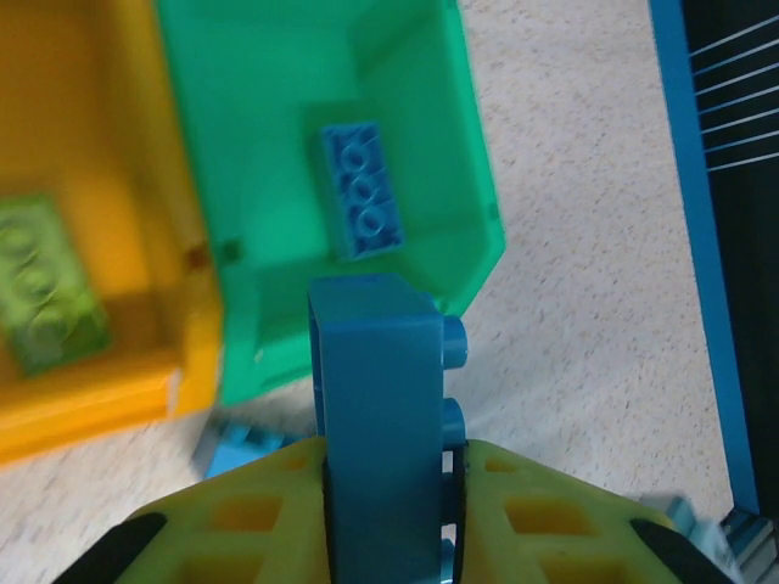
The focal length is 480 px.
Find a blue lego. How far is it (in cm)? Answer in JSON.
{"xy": [379, 389], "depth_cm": 7.4}
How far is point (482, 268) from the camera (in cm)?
21.0
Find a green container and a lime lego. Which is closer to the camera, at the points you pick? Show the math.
Green container: pixel (461, 262), depth ≈ 21.8 cm
Lime lego: pixel (43, 286), depth ≈ 17.6 cm
Compare the depths: 17.6 < 21.8
Closer to the camera: lime lego
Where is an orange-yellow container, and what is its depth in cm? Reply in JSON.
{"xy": [110, 389], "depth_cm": 16.1}
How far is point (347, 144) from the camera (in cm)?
23.4
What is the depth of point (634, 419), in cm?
37.6
